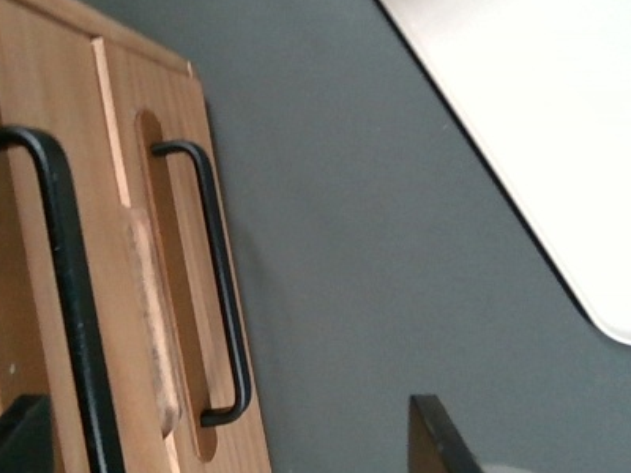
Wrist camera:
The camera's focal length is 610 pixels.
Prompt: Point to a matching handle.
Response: (224, 290)

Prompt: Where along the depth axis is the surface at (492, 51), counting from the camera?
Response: 43.4 cm.

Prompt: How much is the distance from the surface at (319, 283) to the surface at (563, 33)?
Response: 24.9 cm.

